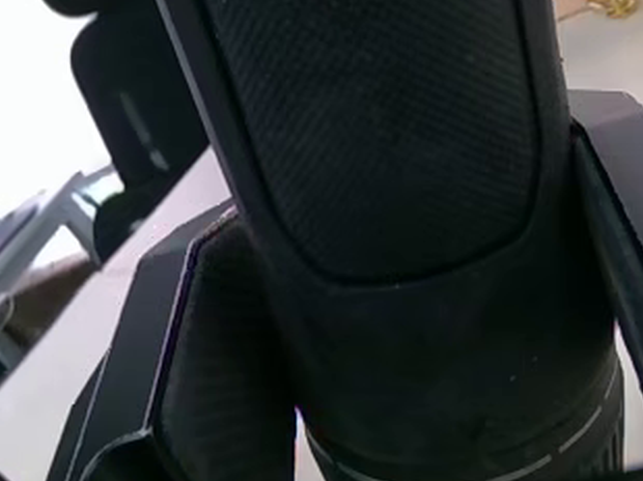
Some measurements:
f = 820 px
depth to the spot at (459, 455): 0.08 m.
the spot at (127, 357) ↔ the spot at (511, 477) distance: 0.04 m.
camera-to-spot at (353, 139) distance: 0.06 m.
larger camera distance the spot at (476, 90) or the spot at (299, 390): The spot at (299, 390).
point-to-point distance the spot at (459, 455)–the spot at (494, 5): 0.04 m.
